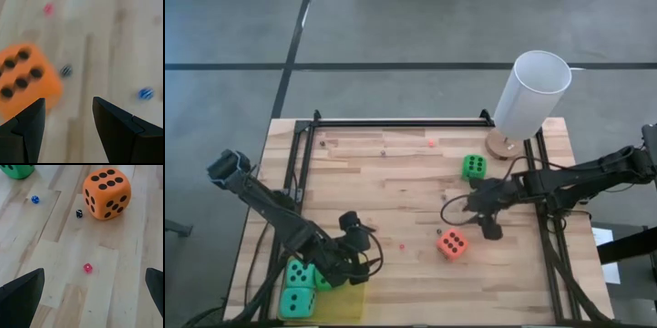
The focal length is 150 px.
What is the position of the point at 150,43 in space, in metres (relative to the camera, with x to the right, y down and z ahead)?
(0.118, -0.066, 0.276)

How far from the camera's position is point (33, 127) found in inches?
2.75

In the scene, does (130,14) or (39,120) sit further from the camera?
(130,14)

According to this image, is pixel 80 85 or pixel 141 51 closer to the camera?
pixel 80 85

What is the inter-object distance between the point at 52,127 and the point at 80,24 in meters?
0.19

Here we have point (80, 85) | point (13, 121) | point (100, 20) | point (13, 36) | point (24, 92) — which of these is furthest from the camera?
point (100, 20)

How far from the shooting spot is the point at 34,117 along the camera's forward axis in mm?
71

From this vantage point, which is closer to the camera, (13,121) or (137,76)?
(13,121)

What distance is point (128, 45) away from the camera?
271 millimetres

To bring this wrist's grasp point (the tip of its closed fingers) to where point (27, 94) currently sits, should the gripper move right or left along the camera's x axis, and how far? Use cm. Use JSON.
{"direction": "left", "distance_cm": 5.0}

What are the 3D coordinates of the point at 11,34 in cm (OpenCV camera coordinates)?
(-13.4, -9.0, 26.3)

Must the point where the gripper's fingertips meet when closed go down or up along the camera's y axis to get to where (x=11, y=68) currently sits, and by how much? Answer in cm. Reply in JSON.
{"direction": "up", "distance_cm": 3.3}

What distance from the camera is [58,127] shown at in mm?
217

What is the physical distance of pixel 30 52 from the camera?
165mm

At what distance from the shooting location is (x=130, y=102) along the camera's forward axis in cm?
23.8

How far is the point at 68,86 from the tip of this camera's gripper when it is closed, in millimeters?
130

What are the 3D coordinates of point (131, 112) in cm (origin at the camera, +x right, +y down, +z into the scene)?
(7.3, 4.6, 23.4)

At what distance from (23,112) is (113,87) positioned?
0.613 feet

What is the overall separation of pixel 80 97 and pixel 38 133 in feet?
0.51

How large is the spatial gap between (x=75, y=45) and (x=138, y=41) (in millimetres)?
109

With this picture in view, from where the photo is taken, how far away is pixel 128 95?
0.24m

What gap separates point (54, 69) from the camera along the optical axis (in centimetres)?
24.6

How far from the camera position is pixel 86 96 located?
0.774ft

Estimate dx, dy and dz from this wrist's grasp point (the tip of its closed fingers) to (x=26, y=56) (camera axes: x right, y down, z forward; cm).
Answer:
(-5.6, -4.7, 5.3)

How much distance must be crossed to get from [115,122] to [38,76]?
0.10 meters

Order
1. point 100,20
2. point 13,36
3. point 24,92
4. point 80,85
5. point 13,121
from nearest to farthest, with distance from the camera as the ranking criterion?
point 13,121, point 24,92, point 80,85, point 13,36, point 100,20

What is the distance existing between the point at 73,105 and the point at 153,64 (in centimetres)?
14.9
